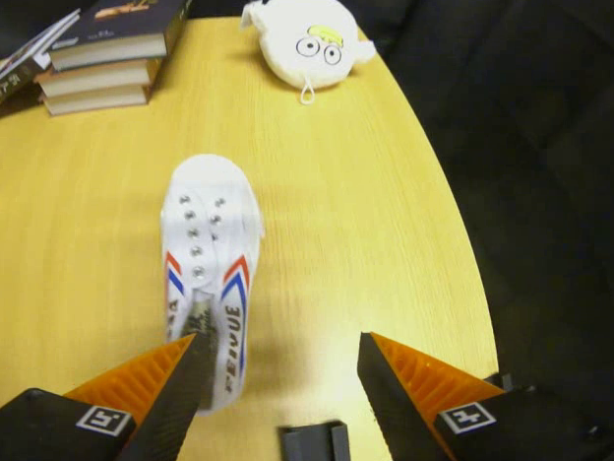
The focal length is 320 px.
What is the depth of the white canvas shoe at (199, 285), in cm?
25.4
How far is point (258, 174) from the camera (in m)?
0.351
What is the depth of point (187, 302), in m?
0.223
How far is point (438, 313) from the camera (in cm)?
28.6
